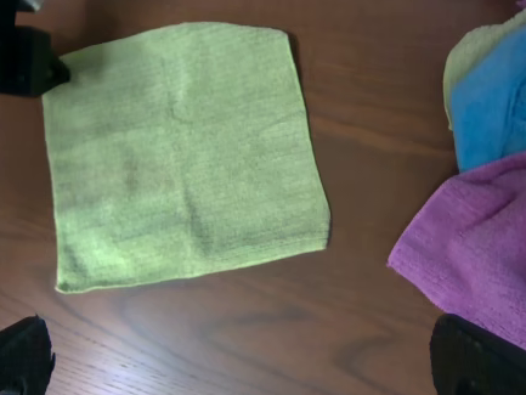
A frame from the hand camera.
Would a move to the left bring the gripper in line with the blue cloth near (525,107)?
A: No
B: Yes
A
The distance from the gripper fingertips to the purple cloth near (512,241) is what?
A: 3 inches
B: 6 inches
C: 13 inches
D: 28 inches
C
What's the depth of the blue cloth near (525,107) in this frame?
A: 30 inches
B: 14 inches
B
